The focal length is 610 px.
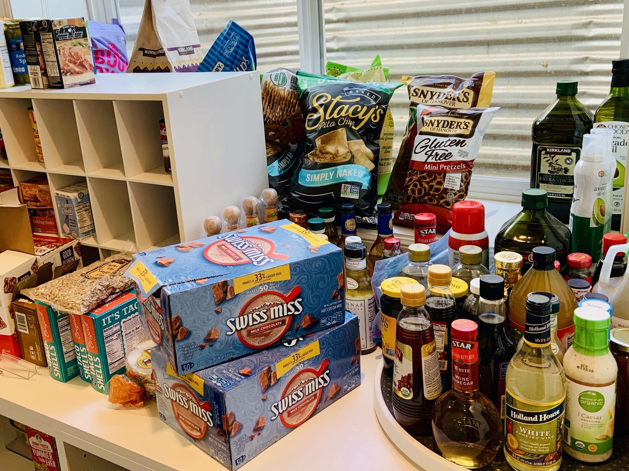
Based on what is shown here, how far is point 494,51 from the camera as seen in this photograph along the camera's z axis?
1.69 metres

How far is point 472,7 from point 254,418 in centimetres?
125

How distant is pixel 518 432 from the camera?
3.07ft

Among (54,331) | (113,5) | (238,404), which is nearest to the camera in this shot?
(238,404)

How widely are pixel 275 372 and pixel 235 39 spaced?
1.05 metres

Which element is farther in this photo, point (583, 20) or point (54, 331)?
point (583, 20)

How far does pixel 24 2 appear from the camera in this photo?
2194 mm

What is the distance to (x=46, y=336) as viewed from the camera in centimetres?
131

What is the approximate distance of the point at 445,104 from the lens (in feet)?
5.16

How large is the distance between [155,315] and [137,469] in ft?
0.96

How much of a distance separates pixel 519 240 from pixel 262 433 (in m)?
0.60

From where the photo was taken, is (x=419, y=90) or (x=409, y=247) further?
(x=419, y=90)

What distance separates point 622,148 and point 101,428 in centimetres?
118

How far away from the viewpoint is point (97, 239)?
1598mm

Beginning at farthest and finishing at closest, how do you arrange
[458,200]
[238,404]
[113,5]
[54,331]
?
[113,5] → [458,200] → [54,331] → [238,404]

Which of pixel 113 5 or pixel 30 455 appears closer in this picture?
pixel 30 455

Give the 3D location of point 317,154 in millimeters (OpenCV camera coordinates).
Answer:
(7, -214, 1611)

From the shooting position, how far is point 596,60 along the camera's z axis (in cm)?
157

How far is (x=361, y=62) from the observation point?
191cm

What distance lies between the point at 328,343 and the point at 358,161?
618mm

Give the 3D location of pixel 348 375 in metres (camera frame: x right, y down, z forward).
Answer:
(0.06, 0.27, 1.22)

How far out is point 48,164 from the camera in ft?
5.20

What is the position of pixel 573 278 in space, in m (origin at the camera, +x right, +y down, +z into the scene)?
(0.44, 0.07, 1.10)
